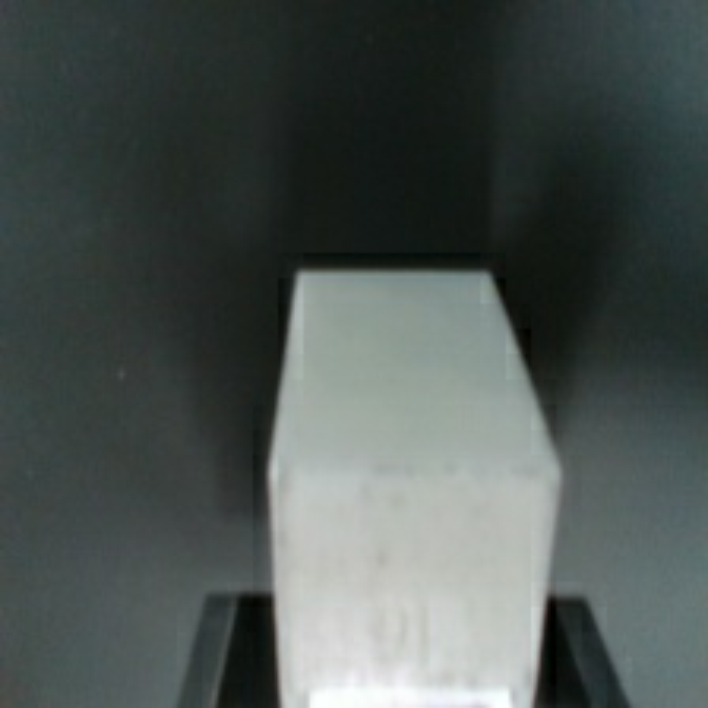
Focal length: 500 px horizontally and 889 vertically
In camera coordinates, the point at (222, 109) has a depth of 0.073m.
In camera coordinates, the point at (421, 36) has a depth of 0.071m.
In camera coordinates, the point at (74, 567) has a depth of 0.095m.
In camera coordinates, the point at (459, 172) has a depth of 0.076m.
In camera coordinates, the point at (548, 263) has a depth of 0.081m.
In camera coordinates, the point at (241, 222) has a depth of 0.078m.
